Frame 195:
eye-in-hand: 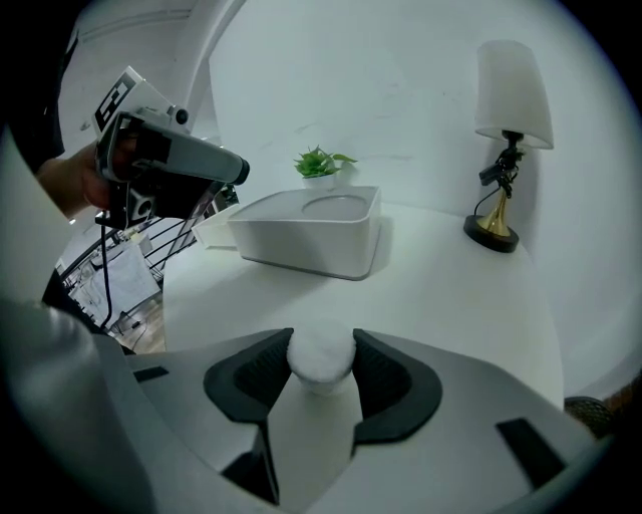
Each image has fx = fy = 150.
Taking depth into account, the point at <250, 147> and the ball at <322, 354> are 111.3 centimeters apart.
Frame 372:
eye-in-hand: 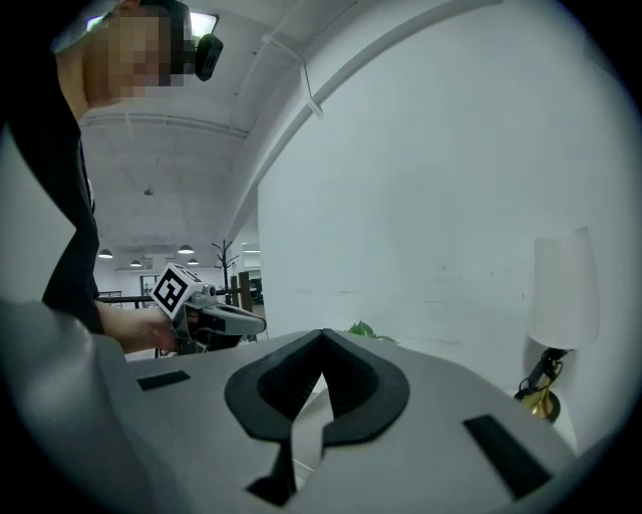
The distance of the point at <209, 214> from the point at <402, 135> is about 532.8 centimeters.
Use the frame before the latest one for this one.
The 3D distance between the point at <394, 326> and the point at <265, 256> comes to 22.0 centimeters.
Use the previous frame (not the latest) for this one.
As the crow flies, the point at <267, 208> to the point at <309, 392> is 27.4 centimeters.
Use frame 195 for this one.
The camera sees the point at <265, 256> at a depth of 25.2 centimeters.
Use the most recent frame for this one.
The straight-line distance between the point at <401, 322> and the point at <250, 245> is 484.9 centimeters.
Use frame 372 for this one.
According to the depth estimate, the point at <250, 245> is 450.2 centimeters from the camera.
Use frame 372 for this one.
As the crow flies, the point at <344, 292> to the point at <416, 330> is 30.2 centimeters.
